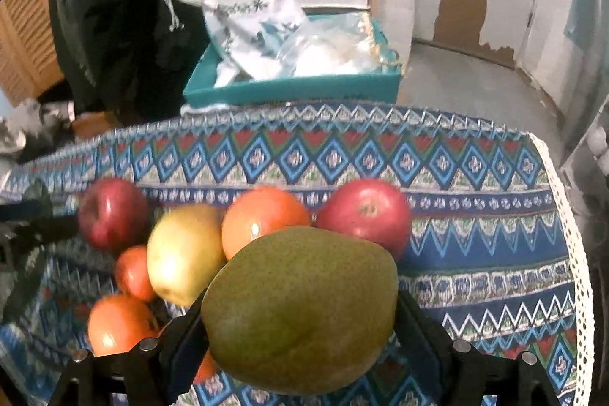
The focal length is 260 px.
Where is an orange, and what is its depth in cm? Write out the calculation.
Location: (266, 209)
Endpoints: (222, 232), (297, 200)
Apparent size = √((297 - 222)² + (232 - 200)²) = 82 px
Real size ≈ 5.4 cm
Depth = focal length · real size / apparent size = 260 · 5.4 / 82 = 17.1 cm
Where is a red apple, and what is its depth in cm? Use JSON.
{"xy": [371, 209], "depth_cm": 15.7}
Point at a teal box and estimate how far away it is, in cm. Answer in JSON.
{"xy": [378, 85], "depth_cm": 34.2}
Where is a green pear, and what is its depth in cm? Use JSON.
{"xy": [299, 312], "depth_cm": 8.1}
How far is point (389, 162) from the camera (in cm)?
23.2
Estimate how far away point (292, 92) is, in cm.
35.8
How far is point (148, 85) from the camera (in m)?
0.496
